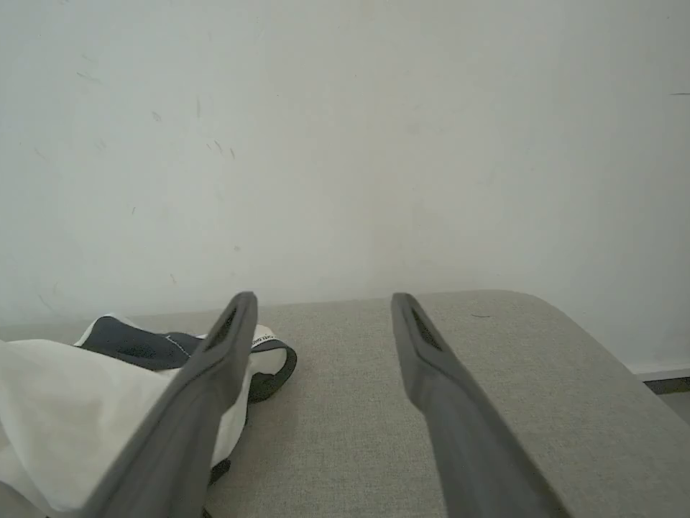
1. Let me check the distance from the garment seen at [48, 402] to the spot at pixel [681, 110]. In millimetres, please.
788 millimetres
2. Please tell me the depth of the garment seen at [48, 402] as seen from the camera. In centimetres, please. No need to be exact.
19 centimetres
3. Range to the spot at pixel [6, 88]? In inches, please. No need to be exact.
18 inches
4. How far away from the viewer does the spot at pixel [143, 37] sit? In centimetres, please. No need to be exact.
44 centimetres
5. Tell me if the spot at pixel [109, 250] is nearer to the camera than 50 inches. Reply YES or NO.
YES
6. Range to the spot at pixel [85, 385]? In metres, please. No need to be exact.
0.21 metres
